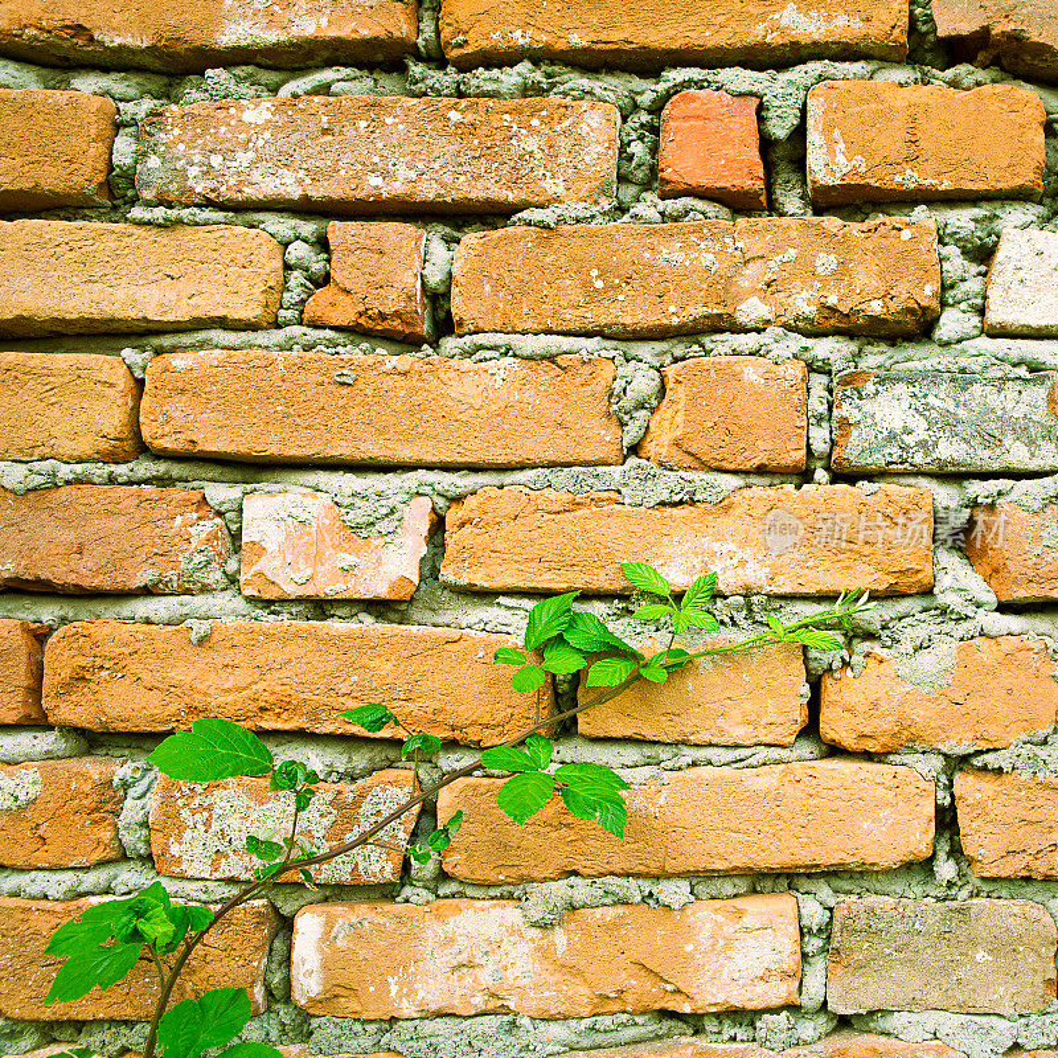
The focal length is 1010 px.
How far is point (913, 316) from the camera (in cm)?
51.6
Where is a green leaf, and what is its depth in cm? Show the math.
Position in the image: (212, 753)
Edge pixels: (147, 758), (267, 750)
Span in pixels = sqrt((267 - 147)^2 + (758 - 750)^2) = 120 px
Actual span ≈ 5.5 cm
Distance from the camera = focal length * actual span / span in pixels = 1010 * 5.5 / 120 = 46.3 cm
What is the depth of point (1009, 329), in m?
0.518
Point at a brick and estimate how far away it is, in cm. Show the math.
Position in the image: (545, 960)
Edge pixels: (291, 960), (799, 956)
Span in pixels = sqrt((799 - 291)^2 + (960 - 956)^2) = 508 px
Actual span ≈ 25.1 cm
Distance from the camera = focal length * actual span / span in pixels = 1010 * 25.1 / 508 = 49.9 cm
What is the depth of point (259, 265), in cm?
52.7
